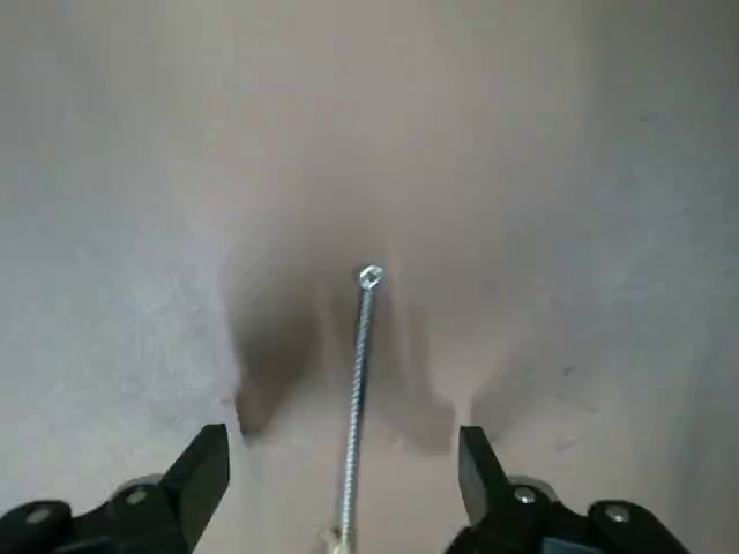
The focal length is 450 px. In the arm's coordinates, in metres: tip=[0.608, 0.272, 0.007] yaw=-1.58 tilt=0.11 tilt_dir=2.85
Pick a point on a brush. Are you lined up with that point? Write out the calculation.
Brush: pixel (360, 347)
Going straight down, the gripper lands at: (346, 435)
Offset right in the picture ≈ 0.005 m
Offset up in the picture ≈ 0.033 m
Picture right, in the arm's axes = (cos(yaw), sin(yaw)) = (cos(-1.58), sin(-1.58)) = (-0.009, -1.000)
Picture up, in the arm's axes = (-sin(yaw), cos(yaw)) = (1.000, -0.009)
Move = offset right · picture right + offset up · picture up = 0.005 · (-0.009, -1.000) + 0.033 · (1.000, -0.009) = (0.033, -0.005) m
Goal = tip + move = (0.608, 0.272) + (0.033, -0.005) = (0.641, 0.267) m
Length of the move = √(0.033² + (-0.005)²) = 0.033 m
Lined up (within 0.02 m)? 0.033 ≥ 0.02, so no
